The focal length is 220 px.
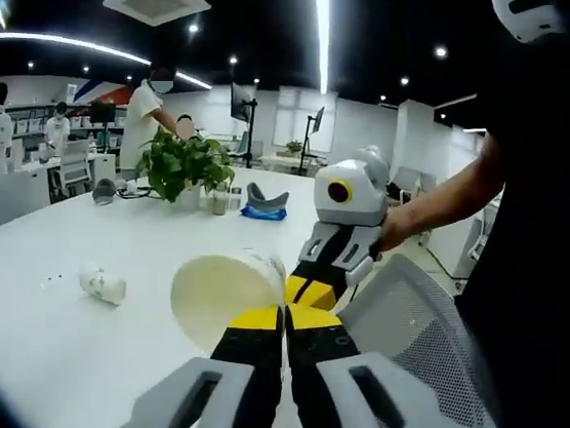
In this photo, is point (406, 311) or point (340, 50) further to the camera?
point (340, 50)

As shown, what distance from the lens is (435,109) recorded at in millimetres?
4022

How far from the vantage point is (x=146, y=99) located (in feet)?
3.871

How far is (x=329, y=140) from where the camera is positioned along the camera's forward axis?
5.450 meters

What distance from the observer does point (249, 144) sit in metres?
2.261

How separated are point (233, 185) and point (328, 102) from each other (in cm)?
509.2

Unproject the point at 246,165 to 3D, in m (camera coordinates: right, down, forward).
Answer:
(-0.444, -0.555, 2.434)

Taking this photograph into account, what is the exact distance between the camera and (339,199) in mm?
222

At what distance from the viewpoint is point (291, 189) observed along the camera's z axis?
56.38 inches

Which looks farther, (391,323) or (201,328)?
(391,323)

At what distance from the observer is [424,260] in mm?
2272

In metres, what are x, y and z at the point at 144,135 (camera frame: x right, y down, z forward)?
(-1.041, -0.562, 1.276)

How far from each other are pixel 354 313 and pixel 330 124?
18.841 ft

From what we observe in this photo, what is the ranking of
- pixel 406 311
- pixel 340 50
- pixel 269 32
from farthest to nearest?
pixel 340 50 > pixel 269 32 > pixel 406 311

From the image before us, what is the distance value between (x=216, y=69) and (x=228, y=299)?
5.851m

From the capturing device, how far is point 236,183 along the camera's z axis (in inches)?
54.95

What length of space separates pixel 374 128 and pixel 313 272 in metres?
5.999

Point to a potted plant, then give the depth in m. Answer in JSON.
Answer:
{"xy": [184, 162], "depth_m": 0.690}

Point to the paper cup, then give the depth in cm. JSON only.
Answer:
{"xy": [225, 301], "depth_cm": 10.8}
